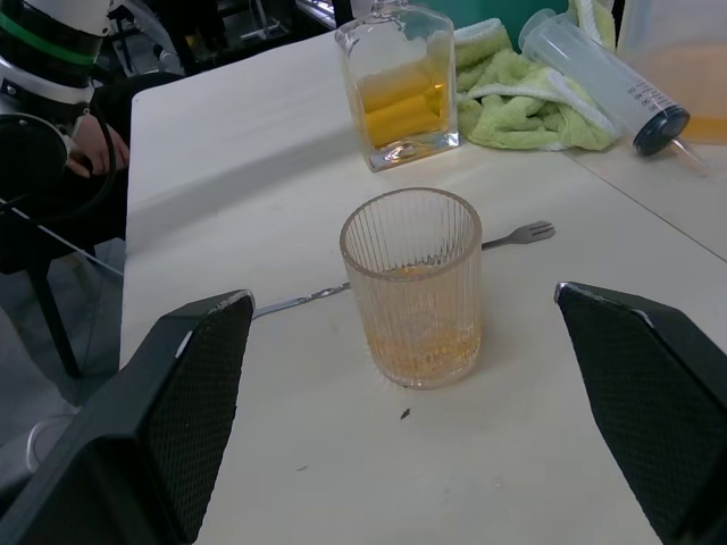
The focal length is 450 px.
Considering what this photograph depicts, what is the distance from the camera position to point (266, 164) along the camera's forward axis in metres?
0.465

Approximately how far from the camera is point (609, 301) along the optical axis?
0.271ft

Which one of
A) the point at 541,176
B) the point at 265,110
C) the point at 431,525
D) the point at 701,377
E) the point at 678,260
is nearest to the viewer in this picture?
the point at 701,377

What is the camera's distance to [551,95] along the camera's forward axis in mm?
386

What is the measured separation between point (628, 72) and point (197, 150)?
43.6cm

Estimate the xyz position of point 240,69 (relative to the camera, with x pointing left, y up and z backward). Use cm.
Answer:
(18.4, 29.9, -65.9)

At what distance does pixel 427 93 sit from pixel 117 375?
0.376m

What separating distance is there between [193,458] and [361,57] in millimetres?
363

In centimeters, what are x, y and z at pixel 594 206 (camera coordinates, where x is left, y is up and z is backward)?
(-17.7, 4.9, -33.9)

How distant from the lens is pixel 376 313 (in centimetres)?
22.4

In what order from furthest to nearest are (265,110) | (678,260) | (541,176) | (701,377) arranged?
(265,110) → (541,176) → (678,260) → (701,377)

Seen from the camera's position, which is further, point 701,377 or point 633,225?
point 633,225

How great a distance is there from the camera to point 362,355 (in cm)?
28.0

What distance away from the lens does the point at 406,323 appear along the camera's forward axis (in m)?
0.218

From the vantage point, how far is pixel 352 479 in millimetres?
226

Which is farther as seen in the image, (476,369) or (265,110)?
(265,110)

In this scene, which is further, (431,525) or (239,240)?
(239,240)

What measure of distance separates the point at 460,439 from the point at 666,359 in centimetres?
18.3

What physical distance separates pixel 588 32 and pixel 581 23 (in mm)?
13

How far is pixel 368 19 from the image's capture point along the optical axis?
36.8 centimetres

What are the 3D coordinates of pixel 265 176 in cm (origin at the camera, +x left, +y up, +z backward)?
(9.9, 9.5, -45.0)

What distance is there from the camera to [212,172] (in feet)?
1.544

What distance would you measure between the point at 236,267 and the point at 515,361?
8.72 inches
